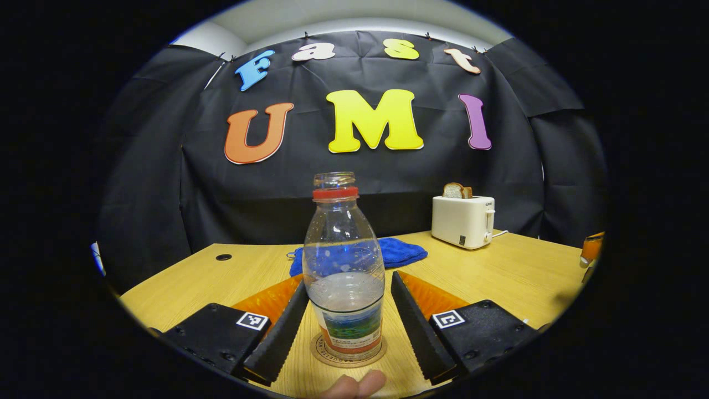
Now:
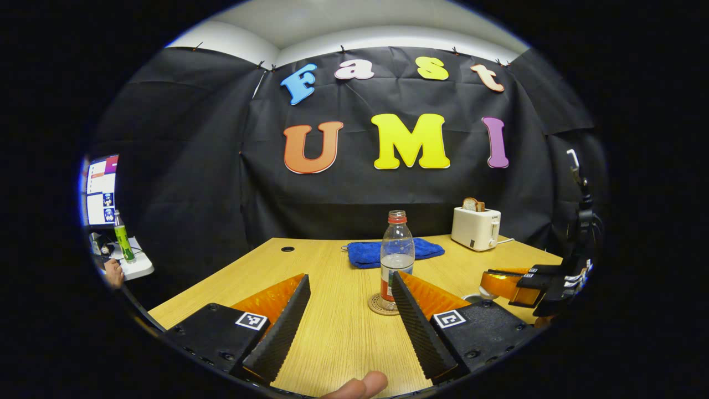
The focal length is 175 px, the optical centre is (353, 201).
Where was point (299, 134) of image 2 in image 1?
[244, 119]
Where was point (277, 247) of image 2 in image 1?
[212, 256]
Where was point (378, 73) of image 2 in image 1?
[340, 53]
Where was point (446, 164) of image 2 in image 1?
[419, 144]
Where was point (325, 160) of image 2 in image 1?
[270, 146]
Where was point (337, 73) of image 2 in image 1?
[294, 56]
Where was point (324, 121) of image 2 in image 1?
[273, 104]
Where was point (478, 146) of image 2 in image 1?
[456, 124]
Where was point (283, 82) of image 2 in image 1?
[238, 70]
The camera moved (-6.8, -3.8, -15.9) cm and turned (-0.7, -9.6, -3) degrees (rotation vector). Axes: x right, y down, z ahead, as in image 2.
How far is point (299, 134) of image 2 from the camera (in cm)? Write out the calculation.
In image 1: (244, 119)
Lens distortion: too large to triangulate
Depth by eye ~ 75.0 cm
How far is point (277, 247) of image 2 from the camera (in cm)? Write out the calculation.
In image 1: (212, 256)
Lens distortion: too large to triangulate
Depth by eye ~ 60.6 cm
